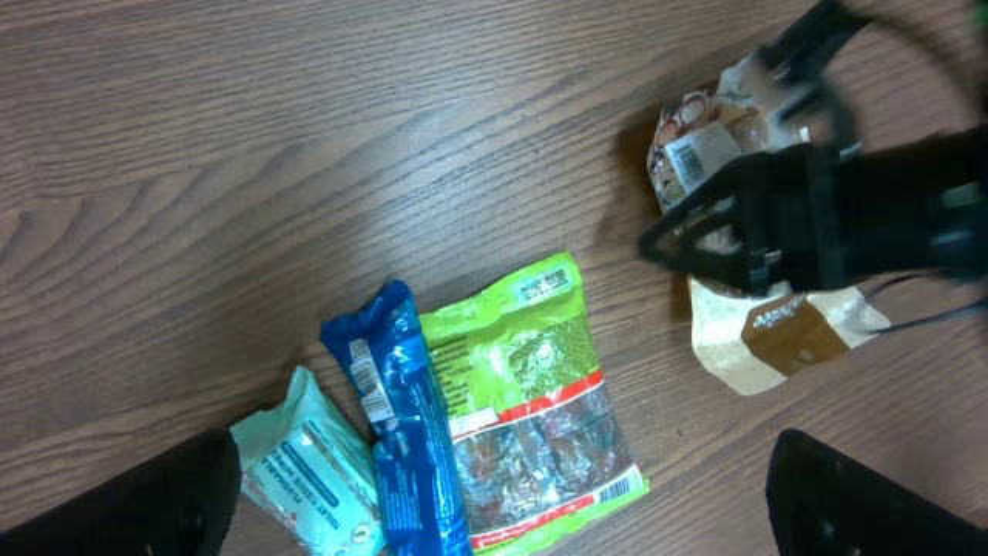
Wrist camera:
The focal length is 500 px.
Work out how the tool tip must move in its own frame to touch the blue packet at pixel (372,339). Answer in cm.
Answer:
left 6.9, then down 8.2, then forward 16.8
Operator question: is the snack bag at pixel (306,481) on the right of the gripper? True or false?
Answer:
false
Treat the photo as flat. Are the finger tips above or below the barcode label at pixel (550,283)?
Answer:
below
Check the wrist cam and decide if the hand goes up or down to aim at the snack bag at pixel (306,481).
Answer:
down
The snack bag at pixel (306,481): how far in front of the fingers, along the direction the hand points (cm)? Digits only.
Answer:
13.1
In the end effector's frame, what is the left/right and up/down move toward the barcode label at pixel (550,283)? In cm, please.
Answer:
right 3.6, then down 7.6
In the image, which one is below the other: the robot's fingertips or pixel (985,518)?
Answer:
pixel (985,518)
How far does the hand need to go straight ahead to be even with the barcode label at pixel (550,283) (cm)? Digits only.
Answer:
22.6
